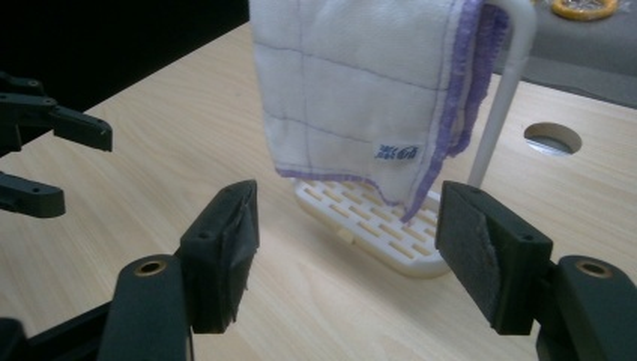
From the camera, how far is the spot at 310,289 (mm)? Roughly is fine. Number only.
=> 255
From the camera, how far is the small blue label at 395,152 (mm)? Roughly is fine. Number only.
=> 183
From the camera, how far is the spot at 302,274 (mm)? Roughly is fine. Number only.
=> 265
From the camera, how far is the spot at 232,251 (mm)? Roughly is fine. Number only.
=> 74
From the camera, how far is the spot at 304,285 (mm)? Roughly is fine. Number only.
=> 259
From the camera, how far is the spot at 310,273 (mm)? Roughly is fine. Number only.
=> 265
